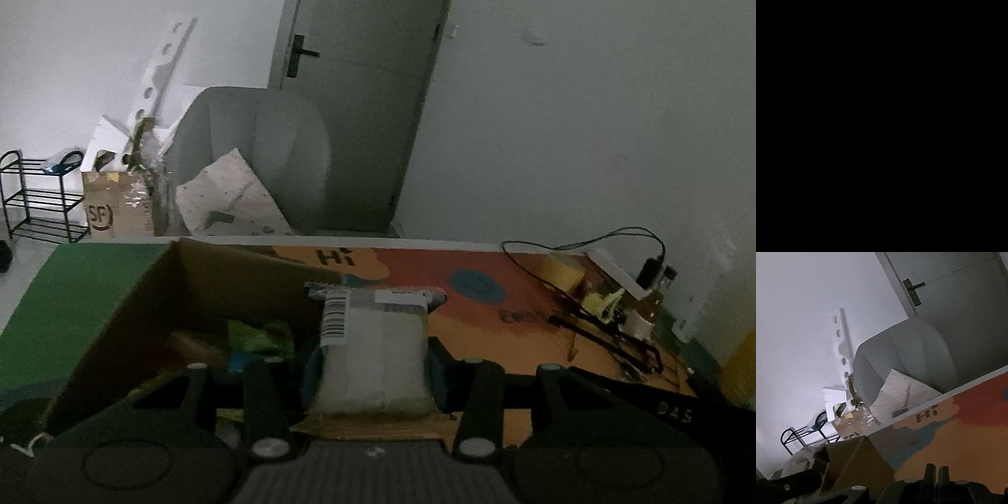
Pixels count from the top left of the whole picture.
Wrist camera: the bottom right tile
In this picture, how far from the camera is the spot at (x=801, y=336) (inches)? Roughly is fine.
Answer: 81 in
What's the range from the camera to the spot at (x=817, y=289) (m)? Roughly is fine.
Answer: 1.92 m
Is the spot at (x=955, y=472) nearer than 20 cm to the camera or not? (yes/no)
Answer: no
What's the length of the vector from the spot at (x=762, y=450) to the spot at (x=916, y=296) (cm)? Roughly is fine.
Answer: 240 cm
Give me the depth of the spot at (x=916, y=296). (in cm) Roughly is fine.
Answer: 182 cm
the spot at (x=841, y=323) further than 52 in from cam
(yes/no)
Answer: yes
